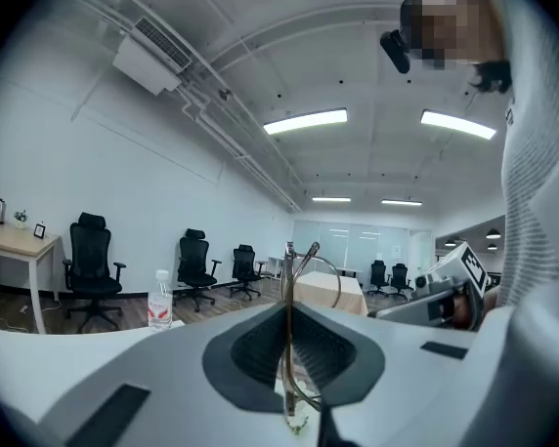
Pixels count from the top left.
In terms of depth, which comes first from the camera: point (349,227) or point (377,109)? point (377,109)
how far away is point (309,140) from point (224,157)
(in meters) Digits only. 2.04
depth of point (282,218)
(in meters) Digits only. 5.47
